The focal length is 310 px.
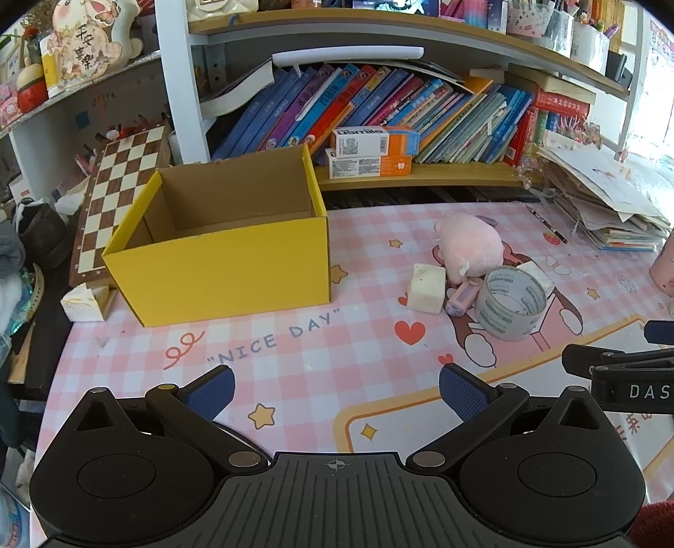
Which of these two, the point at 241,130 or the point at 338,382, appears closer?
the point at 338,382

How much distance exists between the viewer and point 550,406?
0.076 meters

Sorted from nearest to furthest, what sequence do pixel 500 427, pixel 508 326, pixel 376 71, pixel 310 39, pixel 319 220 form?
1. pixel 500 427
2. pixel 319 220
3. pixel 508 326
4. pixel 376 71
5. pixel 310 39

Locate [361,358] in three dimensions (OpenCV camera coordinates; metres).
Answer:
(0.024, 0.068, 0.312)

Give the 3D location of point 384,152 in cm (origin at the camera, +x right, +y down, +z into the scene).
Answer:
(7.7, -23.0, 48.5)

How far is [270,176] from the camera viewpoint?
0.443 meters

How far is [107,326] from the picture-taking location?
1.097ft

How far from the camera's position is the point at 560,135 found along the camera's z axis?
51.4cm

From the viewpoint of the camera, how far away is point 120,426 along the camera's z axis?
0.062 meters

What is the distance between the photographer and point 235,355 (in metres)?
0.313

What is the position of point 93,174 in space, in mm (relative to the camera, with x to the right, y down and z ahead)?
(-419, -199, 390)

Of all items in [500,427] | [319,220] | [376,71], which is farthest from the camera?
[376,71]

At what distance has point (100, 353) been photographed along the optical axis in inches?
12.00

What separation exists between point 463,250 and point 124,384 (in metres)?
0.417

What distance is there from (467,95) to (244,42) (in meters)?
0.471

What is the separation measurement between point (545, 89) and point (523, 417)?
2.342 feet

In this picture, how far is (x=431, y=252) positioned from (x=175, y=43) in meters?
0.467

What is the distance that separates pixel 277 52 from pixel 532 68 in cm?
55.9

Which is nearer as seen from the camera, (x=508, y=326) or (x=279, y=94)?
(x=508, y=326)

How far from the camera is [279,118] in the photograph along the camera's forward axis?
46.7 centimetres

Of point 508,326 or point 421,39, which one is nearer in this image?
point 508,326

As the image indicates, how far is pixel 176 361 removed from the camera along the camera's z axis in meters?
0.306

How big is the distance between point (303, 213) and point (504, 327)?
343 mm
